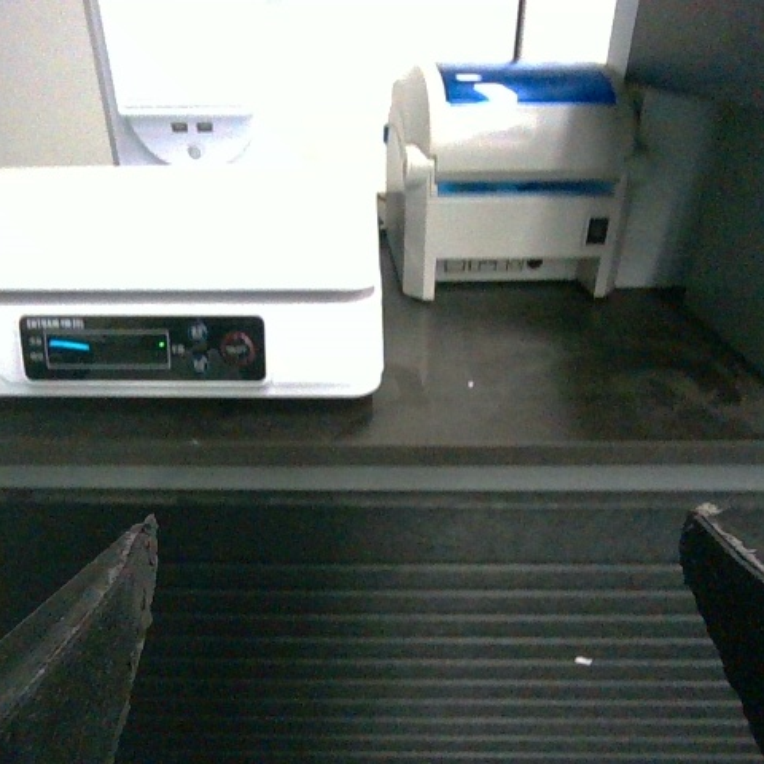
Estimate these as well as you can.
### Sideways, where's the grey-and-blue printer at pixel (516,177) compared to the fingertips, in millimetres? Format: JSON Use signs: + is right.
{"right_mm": 105}

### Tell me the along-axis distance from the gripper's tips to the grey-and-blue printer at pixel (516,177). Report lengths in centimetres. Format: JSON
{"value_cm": 41.9}

